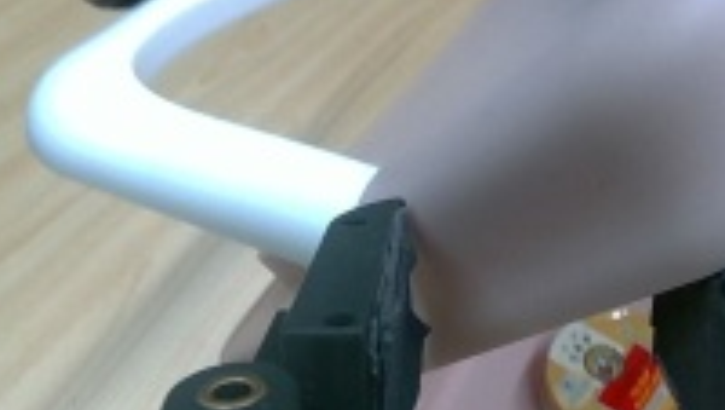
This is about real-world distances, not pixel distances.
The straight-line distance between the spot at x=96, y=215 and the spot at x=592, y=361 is 0.250 m.
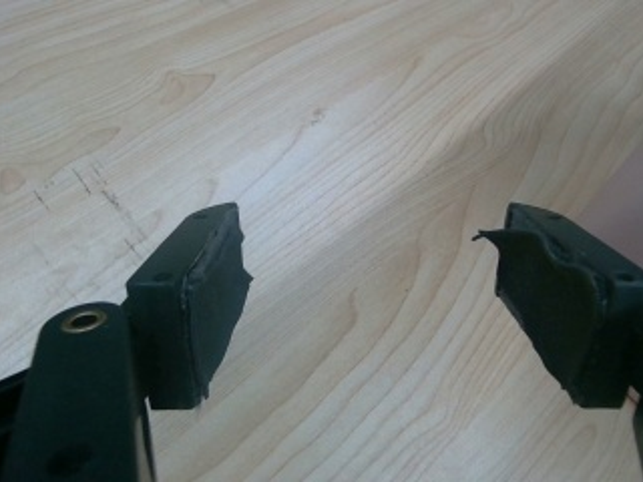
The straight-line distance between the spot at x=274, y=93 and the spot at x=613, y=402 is 0.247 m.
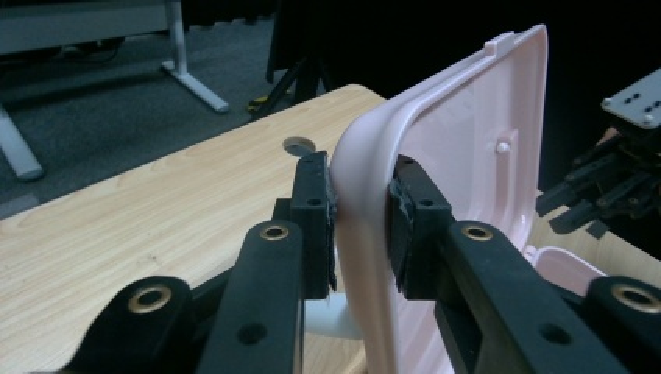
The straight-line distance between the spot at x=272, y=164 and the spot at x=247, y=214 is 0.095 m.
